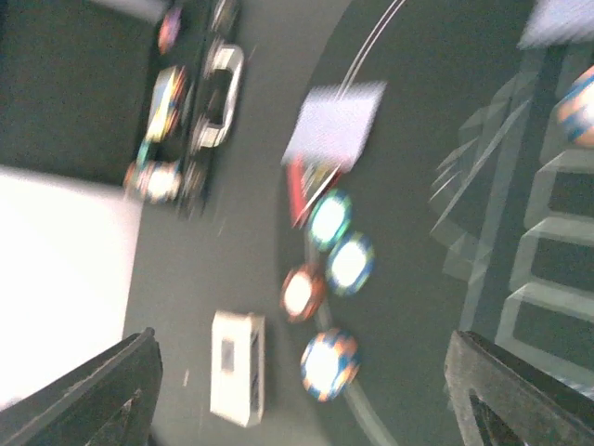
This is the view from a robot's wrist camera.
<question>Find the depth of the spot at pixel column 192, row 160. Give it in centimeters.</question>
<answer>44.6 cm</answer>
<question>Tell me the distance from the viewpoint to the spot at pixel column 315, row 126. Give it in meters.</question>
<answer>0.318 m</answer>
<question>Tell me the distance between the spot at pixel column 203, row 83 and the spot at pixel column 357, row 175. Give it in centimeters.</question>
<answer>25.9 cm</answer>
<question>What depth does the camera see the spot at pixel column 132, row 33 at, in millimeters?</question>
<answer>595 mm</answer>
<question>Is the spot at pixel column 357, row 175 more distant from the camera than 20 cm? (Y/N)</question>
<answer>Y</answer>
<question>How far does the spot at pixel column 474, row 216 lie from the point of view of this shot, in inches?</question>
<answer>8.5 in</answer>
